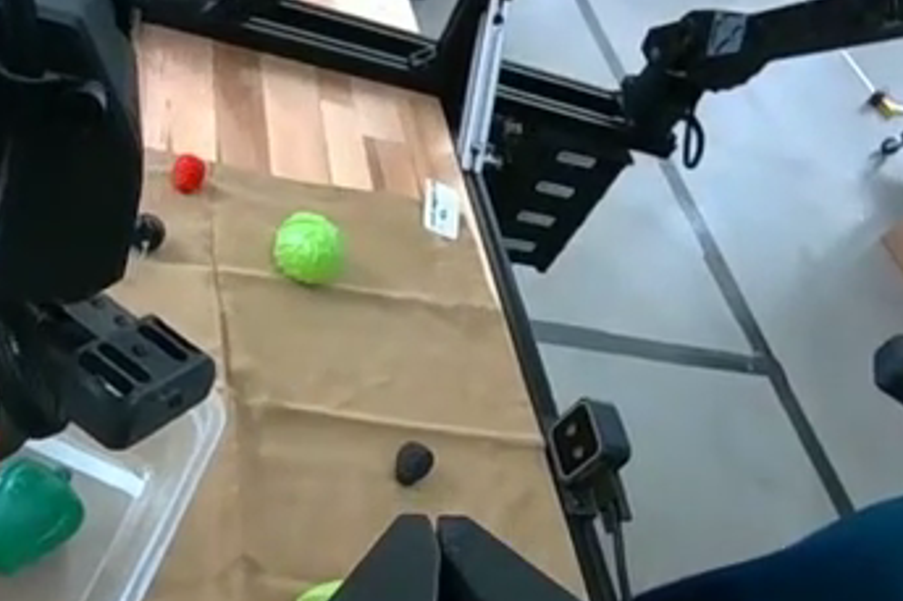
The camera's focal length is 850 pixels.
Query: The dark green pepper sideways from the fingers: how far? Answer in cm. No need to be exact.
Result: left: 17 centimeters
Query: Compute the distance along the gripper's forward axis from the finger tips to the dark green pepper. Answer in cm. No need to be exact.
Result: 26 centimeters
